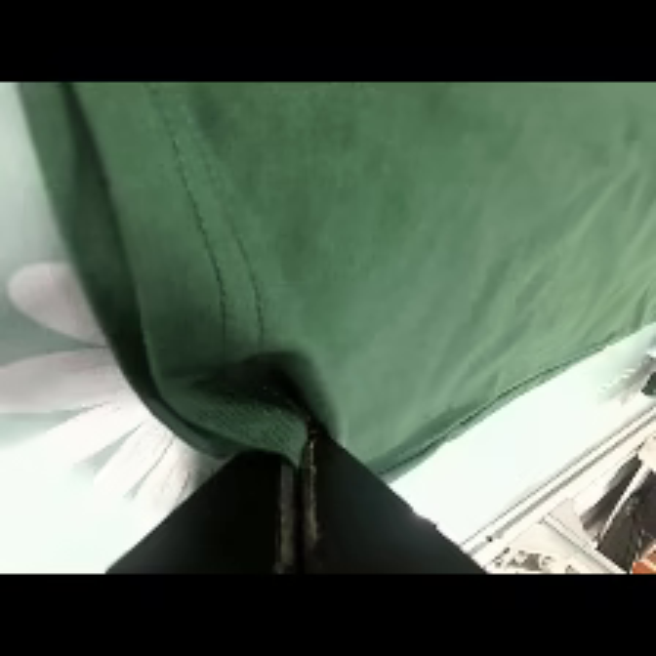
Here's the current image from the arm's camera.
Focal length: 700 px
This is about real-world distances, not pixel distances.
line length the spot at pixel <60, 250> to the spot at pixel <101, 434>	0.05m
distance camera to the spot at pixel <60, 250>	0.12m
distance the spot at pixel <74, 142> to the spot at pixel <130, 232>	0.02m
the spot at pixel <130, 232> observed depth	0.12m
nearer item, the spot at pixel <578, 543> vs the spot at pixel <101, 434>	the spot at pixel <101, 434>
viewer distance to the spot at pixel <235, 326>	0.15m
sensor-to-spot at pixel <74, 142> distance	0.11m
